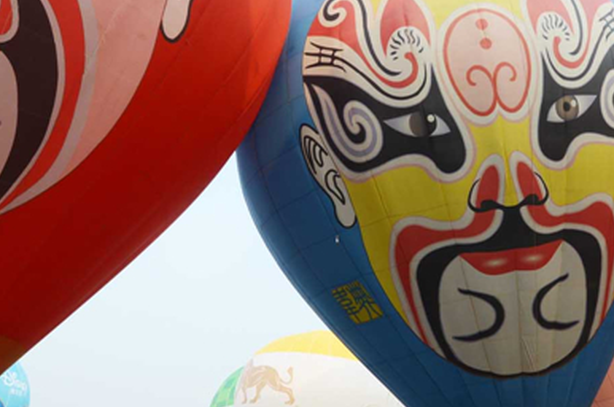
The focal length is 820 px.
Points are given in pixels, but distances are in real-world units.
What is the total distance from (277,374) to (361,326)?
1390 centimetres

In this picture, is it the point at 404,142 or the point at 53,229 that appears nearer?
the point at 53,229

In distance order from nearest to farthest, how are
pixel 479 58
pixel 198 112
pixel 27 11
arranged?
pixel 27 11 < pixel 198 112 < pixel 479 58

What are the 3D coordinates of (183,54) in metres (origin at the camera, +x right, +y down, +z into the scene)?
(-1.34, -1.64, 9.00)

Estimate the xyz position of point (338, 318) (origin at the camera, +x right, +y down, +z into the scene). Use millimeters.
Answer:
(515, 1839, 13307)

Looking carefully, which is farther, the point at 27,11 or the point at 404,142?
the point at 404,142

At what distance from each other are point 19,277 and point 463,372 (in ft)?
20.8

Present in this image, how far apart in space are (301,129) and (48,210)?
182 inches

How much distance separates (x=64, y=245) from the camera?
884 cm

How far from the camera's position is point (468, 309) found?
11.5 m

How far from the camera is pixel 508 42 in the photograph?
11.4 m

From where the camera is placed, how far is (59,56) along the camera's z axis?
8.07m

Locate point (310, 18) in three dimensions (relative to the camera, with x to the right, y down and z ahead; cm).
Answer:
(7, -285, 1244)

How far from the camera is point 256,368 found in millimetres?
26778

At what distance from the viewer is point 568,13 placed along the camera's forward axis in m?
11.9

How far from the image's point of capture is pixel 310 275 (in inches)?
521

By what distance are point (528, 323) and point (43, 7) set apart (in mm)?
7552

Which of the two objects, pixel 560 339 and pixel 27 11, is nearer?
pixel 27 11

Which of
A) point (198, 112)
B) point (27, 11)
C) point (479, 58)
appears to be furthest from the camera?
point (479, 58)

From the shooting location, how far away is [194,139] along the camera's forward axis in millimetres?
9652

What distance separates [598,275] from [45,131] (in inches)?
309

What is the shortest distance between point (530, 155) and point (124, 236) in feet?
18.3

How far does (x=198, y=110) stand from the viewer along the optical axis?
949 cm
